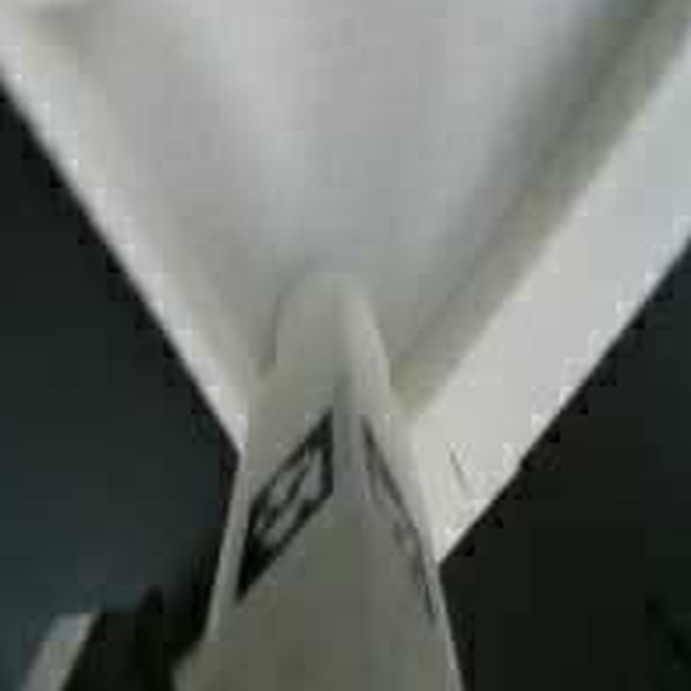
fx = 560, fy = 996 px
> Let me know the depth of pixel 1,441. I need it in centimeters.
18.1 cm
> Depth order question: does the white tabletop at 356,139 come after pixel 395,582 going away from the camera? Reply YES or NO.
YES
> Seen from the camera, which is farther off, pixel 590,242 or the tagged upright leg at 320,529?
Pixel 590,242
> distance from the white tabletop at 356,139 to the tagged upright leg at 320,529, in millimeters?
97 mm
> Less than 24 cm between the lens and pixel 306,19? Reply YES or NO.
YES
